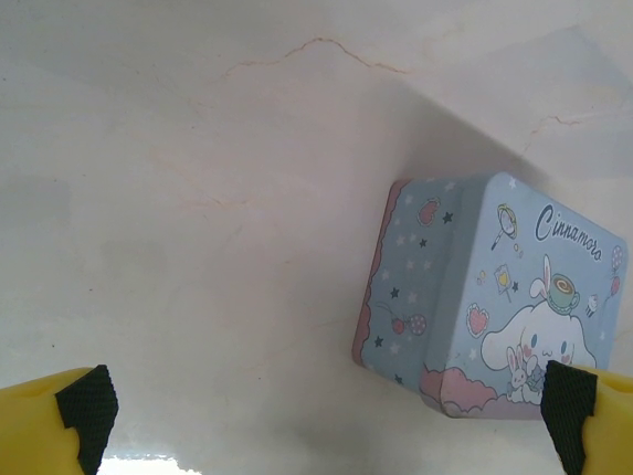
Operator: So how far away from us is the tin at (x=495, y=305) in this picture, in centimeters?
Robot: ~22.9 cm
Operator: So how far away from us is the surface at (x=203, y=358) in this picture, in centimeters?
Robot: ~22.2 cm
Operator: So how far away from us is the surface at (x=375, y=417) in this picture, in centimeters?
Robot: ~28.9 cm
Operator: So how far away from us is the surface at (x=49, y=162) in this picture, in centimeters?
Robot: ~17.9 cm
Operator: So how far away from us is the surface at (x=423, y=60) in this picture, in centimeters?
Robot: ~29.1 cm
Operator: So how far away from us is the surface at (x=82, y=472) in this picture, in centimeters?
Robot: ~8.6 cm
